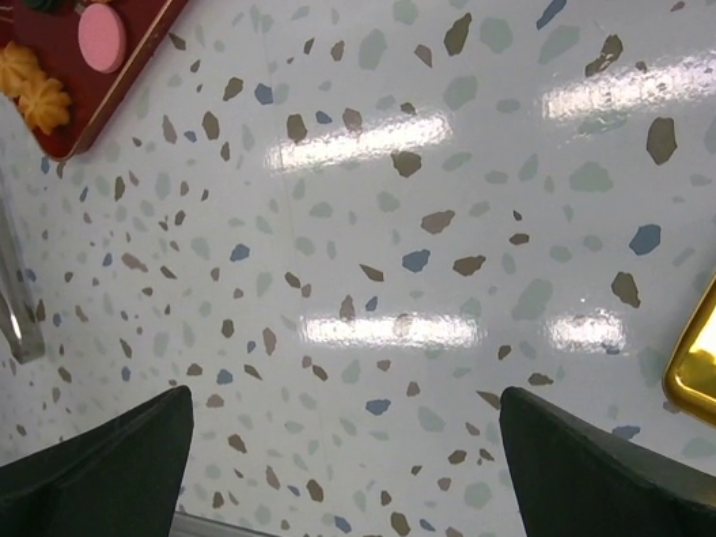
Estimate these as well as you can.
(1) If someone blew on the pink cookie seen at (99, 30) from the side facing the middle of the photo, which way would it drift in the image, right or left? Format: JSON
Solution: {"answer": "left"}
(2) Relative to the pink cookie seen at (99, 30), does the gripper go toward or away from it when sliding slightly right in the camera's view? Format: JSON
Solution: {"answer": "away from"}
